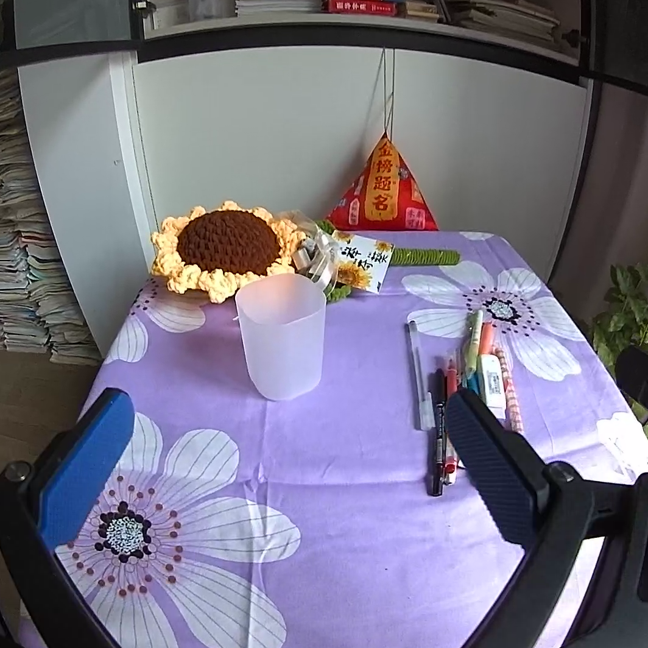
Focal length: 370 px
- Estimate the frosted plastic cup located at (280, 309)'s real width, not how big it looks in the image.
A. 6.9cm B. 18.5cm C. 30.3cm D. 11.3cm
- A. 6.9cm
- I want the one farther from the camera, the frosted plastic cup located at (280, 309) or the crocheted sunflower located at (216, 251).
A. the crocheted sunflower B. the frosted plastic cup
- A. the crocheted sunflower
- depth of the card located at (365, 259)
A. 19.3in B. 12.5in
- A. 19.3in
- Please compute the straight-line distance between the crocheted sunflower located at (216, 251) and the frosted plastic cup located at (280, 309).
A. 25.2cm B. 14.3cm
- B. 14.3cm
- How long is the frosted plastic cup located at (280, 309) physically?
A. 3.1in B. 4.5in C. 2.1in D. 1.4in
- B. 4.5in
